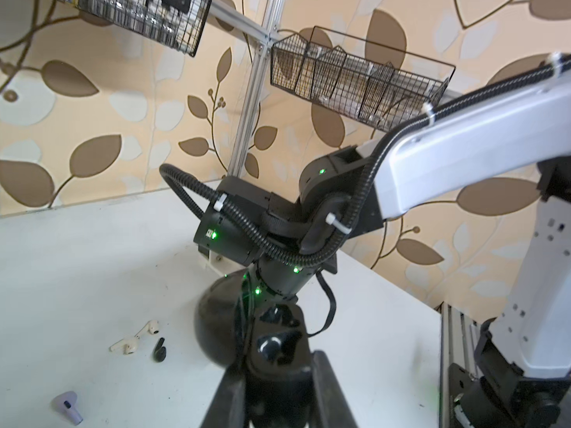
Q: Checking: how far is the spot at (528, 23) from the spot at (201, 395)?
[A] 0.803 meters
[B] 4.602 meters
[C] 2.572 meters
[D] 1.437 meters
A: A
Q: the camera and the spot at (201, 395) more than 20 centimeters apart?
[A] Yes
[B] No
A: A
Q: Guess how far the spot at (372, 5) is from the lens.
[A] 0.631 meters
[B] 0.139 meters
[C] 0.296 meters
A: A
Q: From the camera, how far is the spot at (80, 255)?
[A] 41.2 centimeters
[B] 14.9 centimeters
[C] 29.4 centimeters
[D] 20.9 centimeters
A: A
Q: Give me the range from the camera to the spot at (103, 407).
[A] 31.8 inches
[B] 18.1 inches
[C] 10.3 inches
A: C
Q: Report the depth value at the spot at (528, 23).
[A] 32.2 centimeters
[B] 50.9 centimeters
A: B
